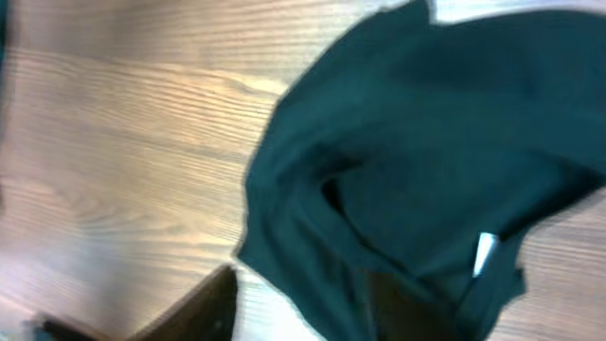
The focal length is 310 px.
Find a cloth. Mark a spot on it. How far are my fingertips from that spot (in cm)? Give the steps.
Where the fingertips would meet: pixel (299, 282), depth ≈ 9.5 cm
Cloth: pixel (432, 146), depth ≈ 24.3 cm
Forward = object depth - fingertip depth = 24.3 - 9.5 = 14.8 cm
Right of the fingertips ≈ 10.5 cm
Down from the fingertips ≈ -5.3 cm
Total distance = sqrt(forward^2 + right^2 + down^2) = sqrt(14.8^2 + 10.5^2 + (-5.3)^2) = 18.9 cm
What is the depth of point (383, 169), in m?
0.26
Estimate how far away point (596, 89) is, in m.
0.20
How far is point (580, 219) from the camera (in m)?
0.22
